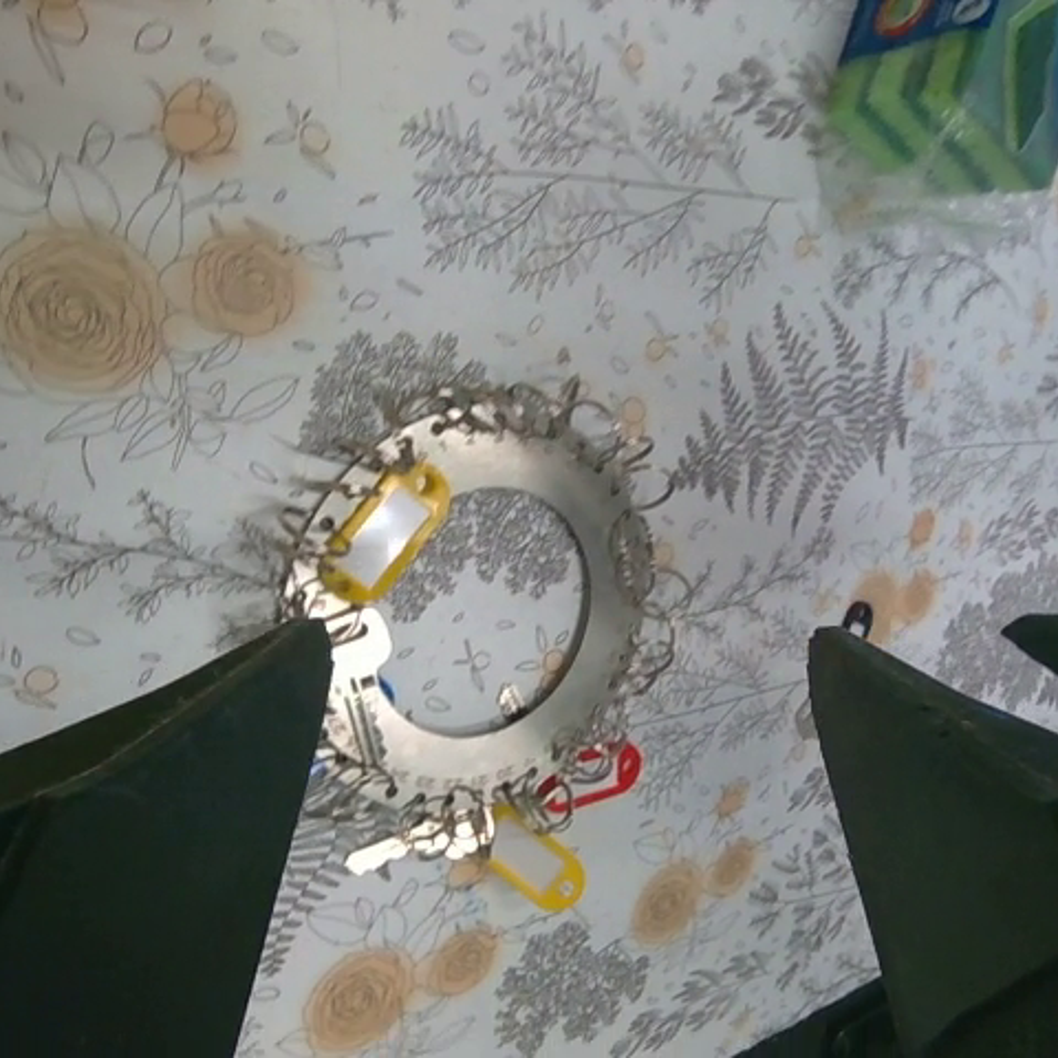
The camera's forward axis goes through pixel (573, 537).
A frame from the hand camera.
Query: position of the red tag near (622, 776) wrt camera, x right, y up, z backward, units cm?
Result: [2.0, -9.7, -35.1]
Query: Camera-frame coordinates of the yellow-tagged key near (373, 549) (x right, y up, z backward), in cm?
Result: [-6.0, -0.4, -25.8]
